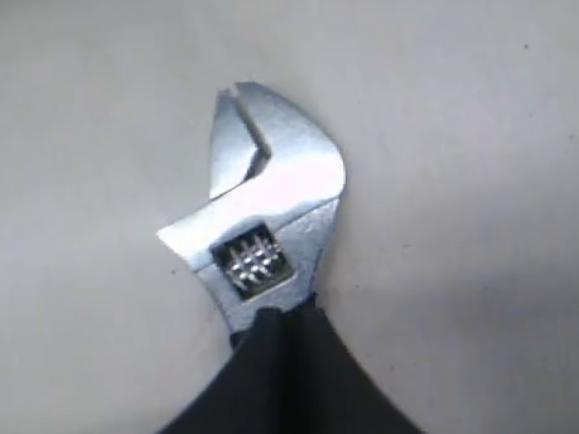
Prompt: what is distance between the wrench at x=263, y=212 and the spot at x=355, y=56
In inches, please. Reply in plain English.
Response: Somewhere around 1.9 inches.

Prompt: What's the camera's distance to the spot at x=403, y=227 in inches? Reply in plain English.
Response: 6.3 inches from the camera.

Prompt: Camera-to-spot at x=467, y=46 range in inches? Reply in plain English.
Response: Approximately 6.2 inches.

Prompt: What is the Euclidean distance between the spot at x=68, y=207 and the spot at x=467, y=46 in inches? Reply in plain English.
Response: Close to 4.5 inches.

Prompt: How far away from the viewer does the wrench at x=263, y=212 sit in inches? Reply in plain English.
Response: Somewhere near 6.1 inches.

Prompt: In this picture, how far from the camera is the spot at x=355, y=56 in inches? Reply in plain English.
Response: It's roughly 6.3 inches from the lens.

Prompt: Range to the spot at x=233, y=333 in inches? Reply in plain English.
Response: Depth: 6.2 inches.

